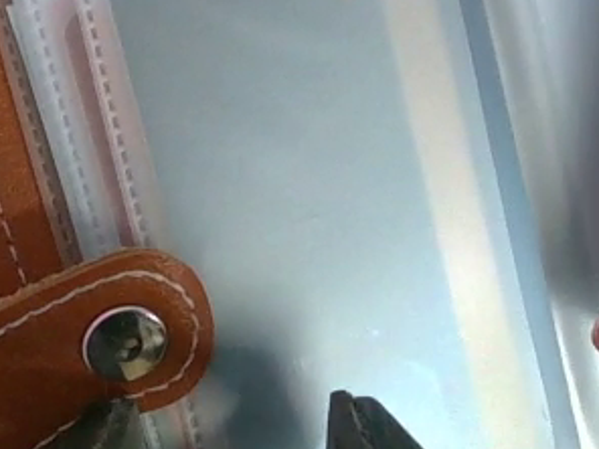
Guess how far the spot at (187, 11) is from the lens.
3.6 inches

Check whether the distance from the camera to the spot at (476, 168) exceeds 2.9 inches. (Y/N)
Y

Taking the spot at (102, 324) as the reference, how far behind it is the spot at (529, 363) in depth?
1.4 inches

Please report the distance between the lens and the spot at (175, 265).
3.6 inches

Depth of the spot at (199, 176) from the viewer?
3.7 inches

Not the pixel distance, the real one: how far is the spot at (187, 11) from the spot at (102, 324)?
1.5 inches

